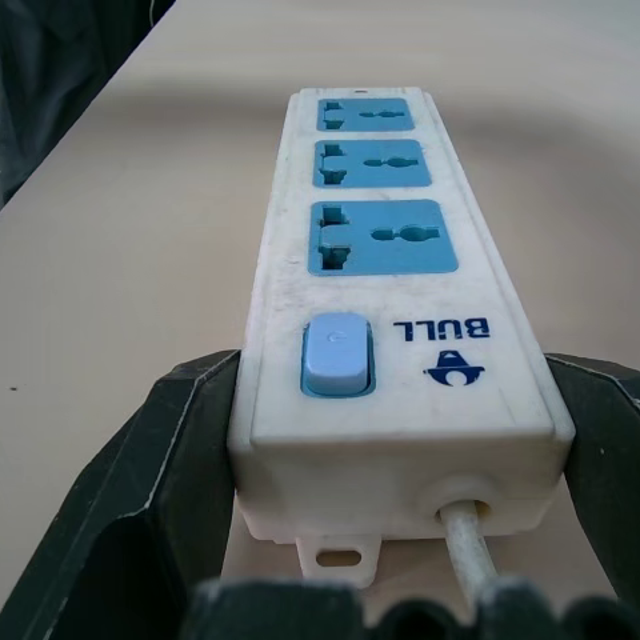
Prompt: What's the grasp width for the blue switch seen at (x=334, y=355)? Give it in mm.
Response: 12mm

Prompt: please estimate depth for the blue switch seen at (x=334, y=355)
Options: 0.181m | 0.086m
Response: 0.086m

